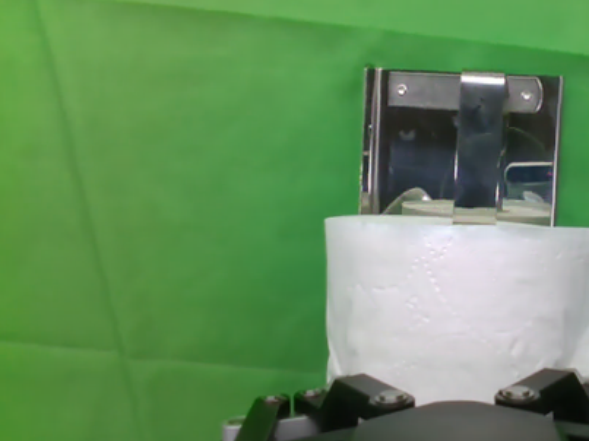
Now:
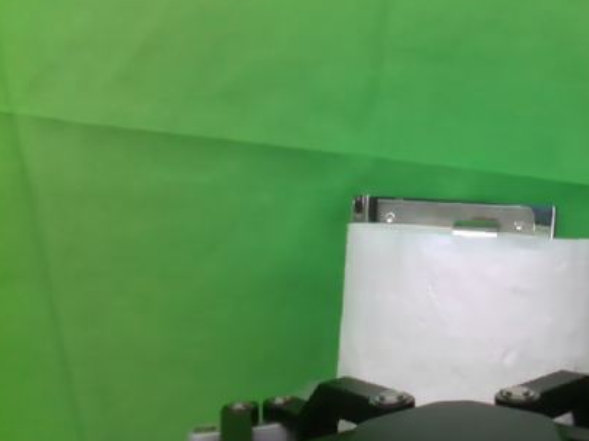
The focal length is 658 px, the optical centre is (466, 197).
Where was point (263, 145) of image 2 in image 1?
[277, 19]
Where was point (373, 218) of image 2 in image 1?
[384, 91]
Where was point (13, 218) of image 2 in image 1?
[38, 92]
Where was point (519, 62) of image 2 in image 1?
out of view
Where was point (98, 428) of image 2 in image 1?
[126, 292]
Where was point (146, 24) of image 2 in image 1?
out of view
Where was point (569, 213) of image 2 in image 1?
[575, 87]
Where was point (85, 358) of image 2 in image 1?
[112, 226]
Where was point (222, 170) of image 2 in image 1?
[238, 43]
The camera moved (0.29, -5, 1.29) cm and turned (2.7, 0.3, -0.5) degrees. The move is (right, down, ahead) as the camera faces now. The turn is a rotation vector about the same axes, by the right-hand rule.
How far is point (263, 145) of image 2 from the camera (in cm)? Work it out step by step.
Match in image 1: (277, 19)
Lens distortion: small
With the camera's turn undone = (277, 19) rotated by (-2.7, -0.3, 0.5) degrees = (277, 50)
Parallax in y = 50 - 145 = -95 px
Pixels from centre = 50 - 197 = -147 px
Depth = (focal length × move down - pixels from centre × move ahead) / parallax = (658 × (-5) - (-147) × 1.29) / (-95) = (-3290 - (-189.63)) / (-95) = -3100.37 / (-95) = 32.6 cm
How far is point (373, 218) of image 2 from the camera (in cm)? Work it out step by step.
Match in image 1: (384, 91)
Lens distortion: small
With the camera's turn undone = (384, 91) rotated by (-2.7, -0.3, 0.5) degrees = (382, 122)
Parallax in y = 122 - 218 = -96 px
Pixels from centre = 122 - 197 = -75 px
Depth = (focal length × move down - pixels from centre × move ahead) / parallax = (658 × (-5) - (-75) × 1.29) / (-96) = (-3290 - (-96.75)) / (-96) = -3193.25 / (-96) = 33.3 cm
